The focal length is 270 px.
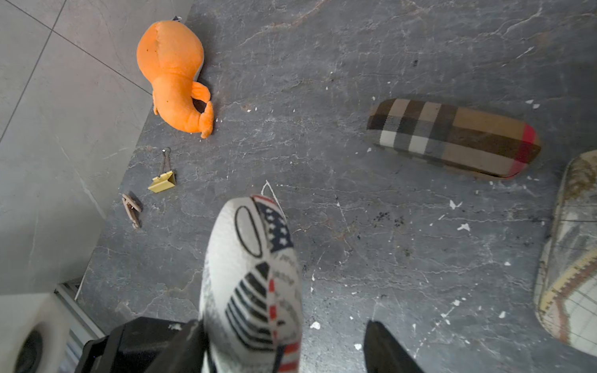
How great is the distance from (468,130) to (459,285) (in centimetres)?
14.9

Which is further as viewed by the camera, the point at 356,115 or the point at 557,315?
the point at 356,115

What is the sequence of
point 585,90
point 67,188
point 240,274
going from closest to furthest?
point 240,274
point 585,90
point 67,188

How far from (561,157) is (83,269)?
0.843 m

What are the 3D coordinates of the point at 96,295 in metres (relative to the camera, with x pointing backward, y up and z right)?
(-0.499, -0.194, -0.389)

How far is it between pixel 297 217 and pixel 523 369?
10.31 inches

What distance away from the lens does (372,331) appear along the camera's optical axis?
0.310 feet

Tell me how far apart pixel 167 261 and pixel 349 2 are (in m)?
0.492

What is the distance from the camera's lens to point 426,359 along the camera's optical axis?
0.917ft

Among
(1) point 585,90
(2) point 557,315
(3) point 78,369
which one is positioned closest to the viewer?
(3) point 78,369

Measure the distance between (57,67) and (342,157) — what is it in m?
0.541

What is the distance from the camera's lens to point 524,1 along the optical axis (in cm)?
31.6

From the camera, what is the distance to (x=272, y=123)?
16.63 inches

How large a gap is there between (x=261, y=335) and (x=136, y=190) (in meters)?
0.550

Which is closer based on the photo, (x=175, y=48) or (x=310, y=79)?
(x=310, y=79)

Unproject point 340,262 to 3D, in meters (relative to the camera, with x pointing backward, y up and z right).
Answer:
(-0.334, -0.087, 0.051)

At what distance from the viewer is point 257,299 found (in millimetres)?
72

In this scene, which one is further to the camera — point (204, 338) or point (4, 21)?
point (4, 21)

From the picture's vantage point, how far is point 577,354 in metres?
0.240

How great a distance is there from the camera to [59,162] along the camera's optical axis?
50.5 cm

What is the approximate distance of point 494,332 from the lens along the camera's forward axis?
26.4cm

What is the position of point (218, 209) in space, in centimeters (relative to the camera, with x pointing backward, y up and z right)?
(-42.9, -3.5, -13.2)

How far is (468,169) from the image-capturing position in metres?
0.282
